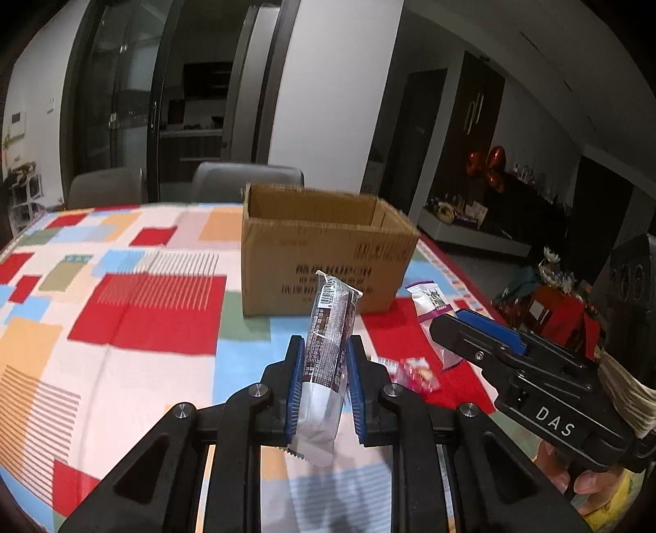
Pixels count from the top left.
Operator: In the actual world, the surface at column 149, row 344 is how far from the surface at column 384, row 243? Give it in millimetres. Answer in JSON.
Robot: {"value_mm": 337}
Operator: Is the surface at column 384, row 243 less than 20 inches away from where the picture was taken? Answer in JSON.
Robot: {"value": true}
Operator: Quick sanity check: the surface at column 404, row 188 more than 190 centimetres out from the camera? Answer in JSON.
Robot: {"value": true}
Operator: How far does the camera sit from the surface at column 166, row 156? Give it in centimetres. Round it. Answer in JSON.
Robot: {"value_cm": 261}
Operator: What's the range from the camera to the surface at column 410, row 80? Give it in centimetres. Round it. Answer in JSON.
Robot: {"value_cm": 253}
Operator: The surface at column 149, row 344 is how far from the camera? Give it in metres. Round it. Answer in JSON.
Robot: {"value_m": 0.26}
